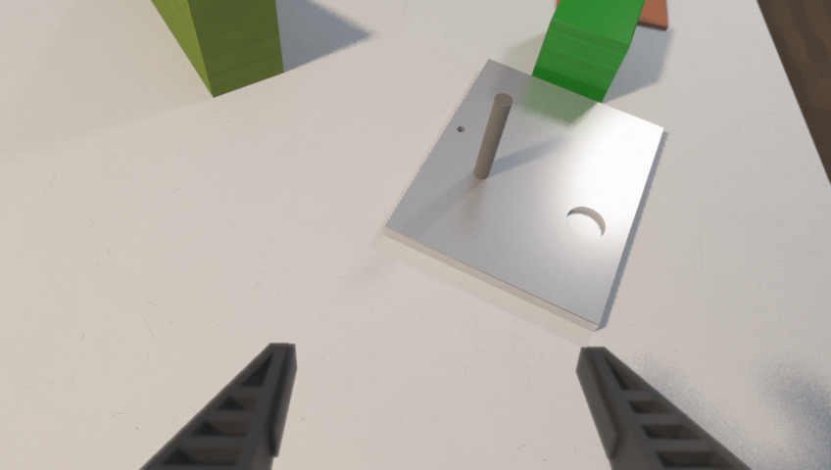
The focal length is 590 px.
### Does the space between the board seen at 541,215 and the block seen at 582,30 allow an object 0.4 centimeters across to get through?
yep

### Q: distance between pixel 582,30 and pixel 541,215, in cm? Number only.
13.3

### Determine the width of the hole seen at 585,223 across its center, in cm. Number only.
2.5

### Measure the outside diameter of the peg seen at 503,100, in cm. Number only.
1.0

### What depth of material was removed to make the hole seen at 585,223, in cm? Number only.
0.4

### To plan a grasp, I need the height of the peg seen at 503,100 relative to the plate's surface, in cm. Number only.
6.5

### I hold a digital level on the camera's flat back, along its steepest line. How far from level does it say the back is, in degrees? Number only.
32

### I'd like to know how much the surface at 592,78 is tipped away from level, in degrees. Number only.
90

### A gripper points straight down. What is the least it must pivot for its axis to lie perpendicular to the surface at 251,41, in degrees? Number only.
90

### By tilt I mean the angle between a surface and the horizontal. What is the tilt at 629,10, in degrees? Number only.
0

